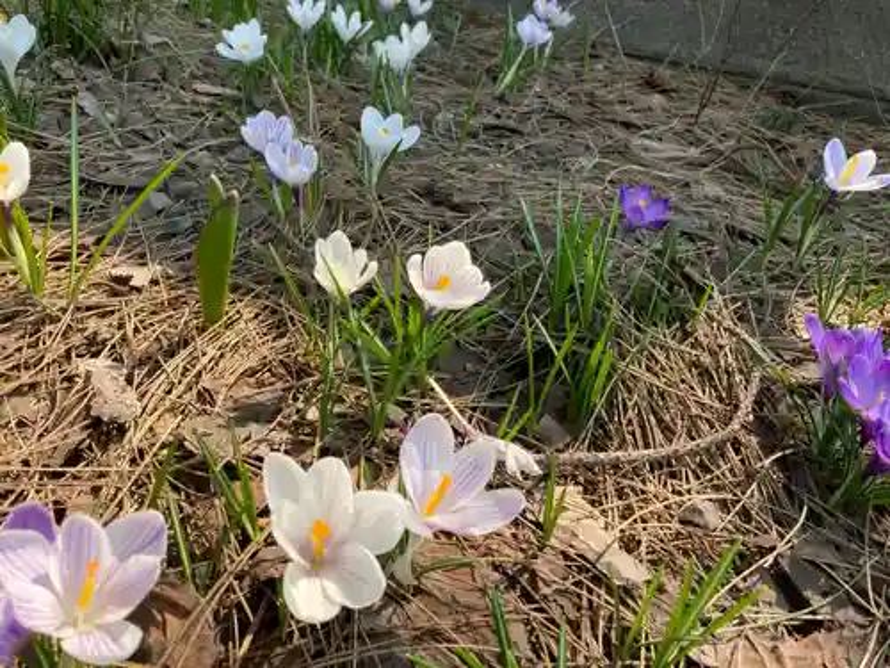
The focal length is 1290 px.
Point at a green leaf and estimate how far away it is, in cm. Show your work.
Pixel: (218, 252)
Opposite edges: (210, 323), (218, 179)
Size in the image = sqrt((218 - 210)^2 + (323 - 179)^2) = 144 px
Real size ≈ 7.3 cm
Distance from the camera = focal length * real size / size in the image = 1290 * 7.3 / 144 = 65.4 cm
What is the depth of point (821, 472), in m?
0.679
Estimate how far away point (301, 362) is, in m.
0.678
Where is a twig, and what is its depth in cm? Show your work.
Pixel: (631, 456)
Opposite edges: (470, 435), (741, 428)
Size in the image = sqrt((741 - 470)^2 + (435 - 428)^2) = 271 px
Real size ≈ 14.4 cm
Distance from the camera = focal length * real size / size in the image = 1290 * 14.4 / 271 = 68.5 cm
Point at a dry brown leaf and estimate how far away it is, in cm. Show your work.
Pixel: (595, 540)
Opposite edges: (556, 494), (638, 583)
Size in the image = sqrt((638 - 556)^2 + (583 - 494)^2) = 121 px
Real size ≈ 5.7 cm
Distance from the camera = focal length * real size / size in the image = 1290 * 5.7 / 121 = 60.8 cm
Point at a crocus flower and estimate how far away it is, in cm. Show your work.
Pixel: (330, 535)
Opposite edges: (292, 460), (351, 608)
Size in the image = sqrt((351 - 292)^2 + (608 - 460)^2) = 159 px
Real size ≈ 6.2 cm
Distance from the camera = focal length * real size / size in the image = 1290 * 6.2 / 159 = 50.3 cm
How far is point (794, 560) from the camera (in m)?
0.636
